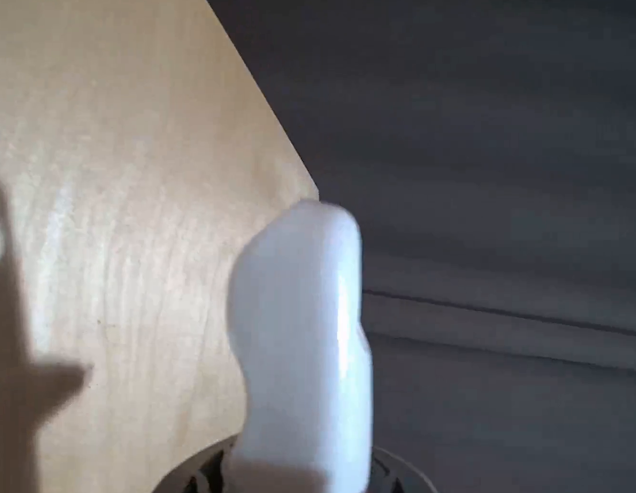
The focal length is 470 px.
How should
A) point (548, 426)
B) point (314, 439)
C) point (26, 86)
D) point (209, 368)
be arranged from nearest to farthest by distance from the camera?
point (314, 439)
point (26, 86)
point (209, 368)
point (548, 426)

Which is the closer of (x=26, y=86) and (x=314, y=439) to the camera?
(x=314, y=439)

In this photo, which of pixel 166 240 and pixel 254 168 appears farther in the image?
pixel 254 168

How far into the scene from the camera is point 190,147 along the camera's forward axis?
0.614 feet

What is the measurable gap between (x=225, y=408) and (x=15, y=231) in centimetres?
18.0

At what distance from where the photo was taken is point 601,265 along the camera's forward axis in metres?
0.889

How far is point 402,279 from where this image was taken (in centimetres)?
94.5

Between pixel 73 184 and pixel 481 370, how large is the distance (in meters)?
0.918

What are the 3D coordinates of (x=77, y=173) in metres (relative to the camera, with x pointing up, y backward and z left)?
(0.021, -0.126, 0.066)

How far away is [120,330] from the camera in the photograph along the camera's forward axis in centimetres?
15.2

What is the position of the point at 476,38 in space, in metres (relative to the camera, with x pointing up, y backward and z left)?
(0.452, -1.008, -0.341)

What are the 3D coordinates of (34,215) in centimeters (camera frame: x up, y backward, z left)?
(0.9, -11.1, 7.1)

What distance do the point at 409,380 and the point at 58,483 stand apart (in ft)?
2.868

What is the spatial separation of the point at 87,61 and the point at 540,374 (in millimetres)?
965

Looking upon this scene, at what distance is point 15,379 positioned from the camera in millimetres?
107

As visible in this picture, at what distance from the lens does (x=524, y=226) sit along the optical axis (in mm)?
928

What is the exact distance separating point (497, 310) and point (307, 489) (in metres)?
0.895

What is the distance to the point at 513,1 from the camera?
1011mm

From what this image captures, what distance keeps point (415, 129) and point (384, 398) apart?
1.855ft

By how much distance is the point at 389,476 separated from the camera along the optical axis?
97 mm

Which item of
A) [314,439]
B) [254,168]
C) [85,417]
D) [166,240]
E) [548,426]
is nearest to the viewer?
[314,439]

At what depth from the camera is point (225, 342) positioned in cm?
24.7

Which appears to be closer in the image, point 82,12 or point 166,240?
point 82,12
